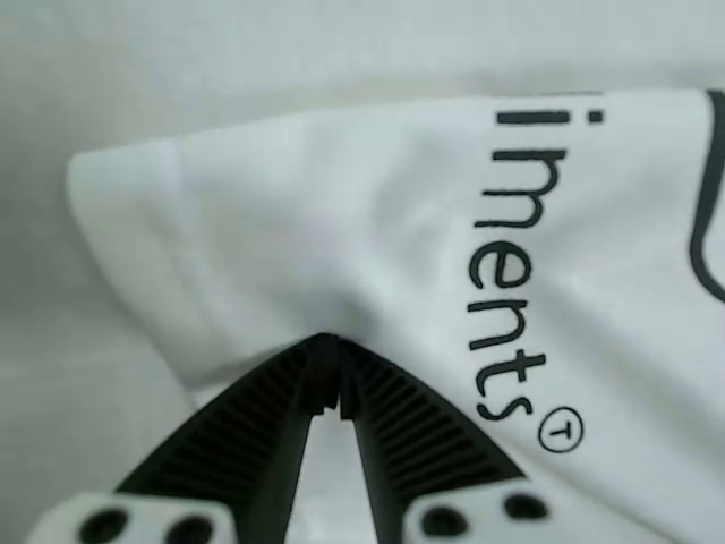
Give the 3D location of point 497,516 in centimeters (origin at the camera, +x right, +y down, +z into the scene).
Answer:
(2.2, 4.0, 8.5)

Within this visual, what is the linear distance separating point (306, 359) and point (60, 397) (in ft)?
0.206

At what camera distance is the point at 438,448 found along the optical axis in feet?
0.343

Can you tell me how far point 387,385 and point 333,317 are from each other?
0.102ft

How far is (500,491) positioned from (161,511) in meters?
0.057

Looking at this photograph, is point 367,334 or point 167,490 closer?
point 167,490

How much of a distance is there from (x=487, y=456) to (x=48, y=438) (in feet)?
0.369

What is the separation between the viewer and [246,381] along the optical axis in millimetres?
123

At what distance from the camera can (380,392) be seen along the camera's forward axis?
121 mm

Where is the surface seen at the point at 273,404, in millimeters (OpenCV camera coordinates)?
(-20, 30, 118)

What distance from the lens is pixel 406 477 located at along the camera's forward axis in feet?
0.323

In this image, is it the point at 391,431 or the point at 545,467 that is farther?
the point at 545,467

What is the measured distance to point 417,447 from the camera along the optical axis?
0.105 m

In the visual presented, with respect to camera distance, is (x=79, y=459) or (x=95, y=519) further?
(x=79, y=459)

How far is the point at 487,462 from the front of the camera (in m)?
0.101

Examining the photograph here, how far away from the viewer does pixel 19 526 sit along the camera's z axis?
0.473 ft

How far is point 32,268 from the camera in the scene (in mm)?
119

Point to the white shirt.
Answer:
(341, 227)
